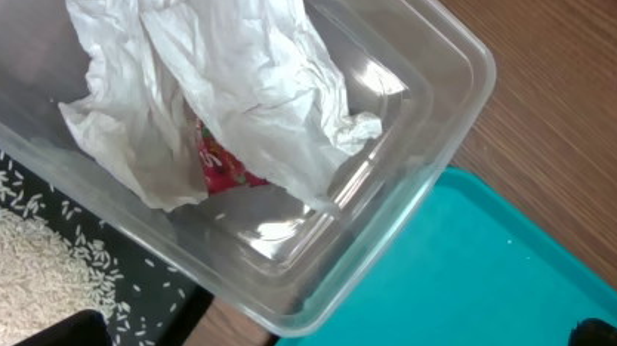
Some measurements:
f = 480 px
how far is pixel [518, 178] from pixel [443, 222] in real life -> 7.2 cm
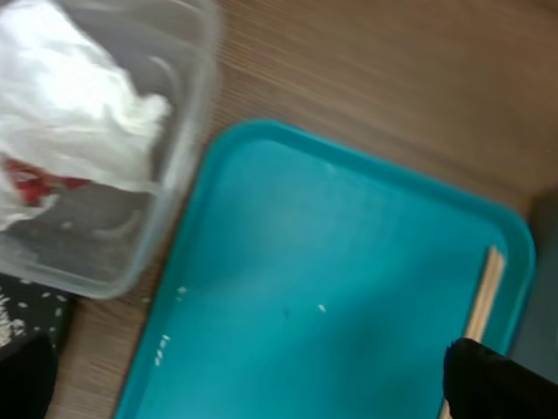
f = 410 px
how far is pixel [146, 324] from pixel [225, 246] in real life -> 9.1 cm
